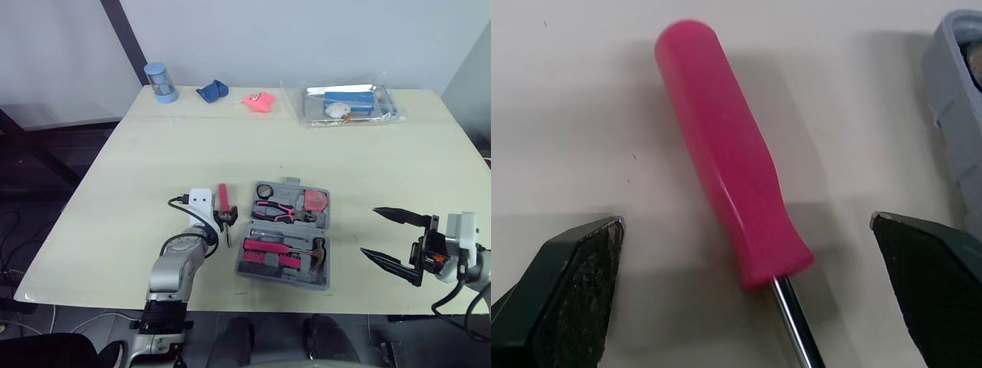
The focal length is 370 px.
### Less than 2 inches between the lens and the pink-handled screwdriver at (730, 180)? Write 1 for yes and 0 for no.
0

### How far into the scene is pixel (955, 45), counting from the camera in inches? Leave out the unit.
5.2

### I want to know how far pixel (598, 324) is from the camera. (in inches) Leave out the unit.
3.1

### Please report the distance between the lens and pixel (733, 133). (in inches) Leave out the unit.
4.2

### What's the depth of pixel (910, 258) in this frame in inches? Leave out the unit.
3.3

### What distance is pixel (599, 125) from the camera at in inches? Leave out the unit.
4.7

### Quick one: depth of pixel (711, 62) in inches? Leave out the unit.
4.5

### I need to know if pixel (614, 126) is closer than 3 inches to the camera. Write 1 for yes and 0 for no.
0

